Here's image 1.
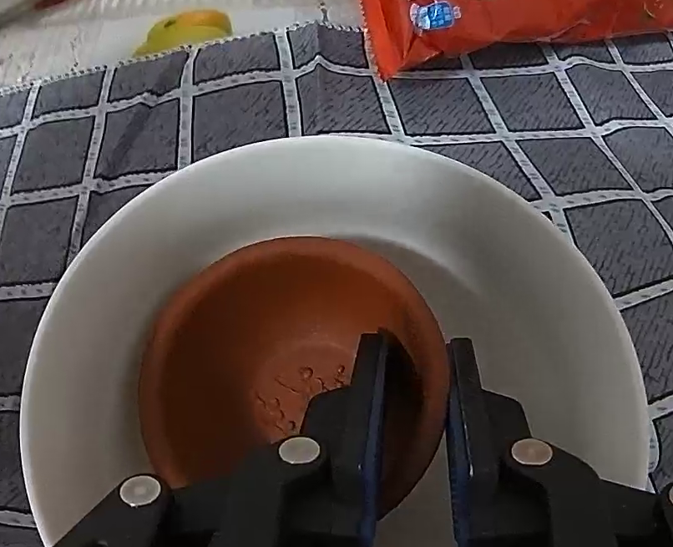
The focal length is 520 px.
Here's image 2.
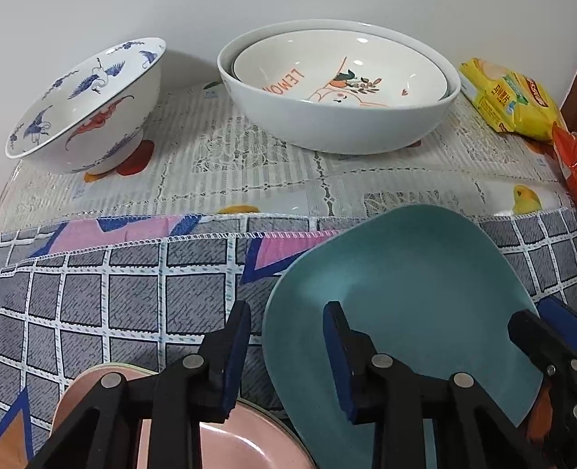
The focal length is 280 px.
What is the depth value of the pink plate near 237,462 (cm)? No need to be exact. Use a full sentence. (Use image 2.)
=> Measured from the camera, the pink plate near 237,462 is 9 cm away.
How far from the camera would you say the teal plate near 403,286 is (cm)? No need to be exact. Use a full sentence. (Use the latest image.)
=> From where the picture was taken, the teal plate near 403,286 is about 14 cm away.
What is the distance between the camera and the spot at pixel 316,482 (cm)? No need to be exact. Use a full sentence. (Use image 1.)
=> Relative to the camera, the spot at pixel 316,482 sits at a depth of 8 cm.
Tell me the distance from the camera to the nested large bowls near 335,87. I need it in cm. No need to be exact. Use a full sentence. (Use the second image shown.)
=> The nested large bowls near 335,87 have a depth from the camera of 24 cm.
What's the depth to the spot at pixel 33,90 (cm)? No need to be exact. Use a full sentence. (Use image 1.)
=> From the lens, the spot at pixel 33,90 is about 20 cm away.
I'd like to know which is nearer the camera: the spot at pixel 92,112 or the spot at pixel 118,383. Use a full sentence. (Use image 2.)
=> Of the spot at pixel 92,112 and the spot at pixel 118,383, the shallower in depth is the spot at pixel 118,383.
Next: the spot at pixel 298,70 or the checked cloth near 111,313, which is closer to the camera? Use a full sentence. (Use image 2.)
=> For the spot at pixel 298,70 versus the checked cloth near 111,313, closer to the camera is the checked cloth near 111,313.
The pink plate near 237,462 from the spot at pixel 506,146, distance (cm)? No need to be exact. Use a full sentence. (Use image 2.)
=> Taking depth into account, the pink plate near 237,462 and the spot at pixel 506,146 are 35 cm apart.
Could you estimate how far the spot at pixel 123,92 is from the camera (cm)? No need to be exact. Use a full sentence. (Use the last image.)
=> The camera is separated from the spot at pixel 123,92 by 15 cm.
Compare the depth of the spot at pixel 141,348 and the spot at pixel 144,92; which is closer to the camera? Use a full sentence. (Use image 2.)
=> Between the spot at pixel 141,348 and the spot at pixel 144,92, the lens is nearest to the spot at pixel 141,348.
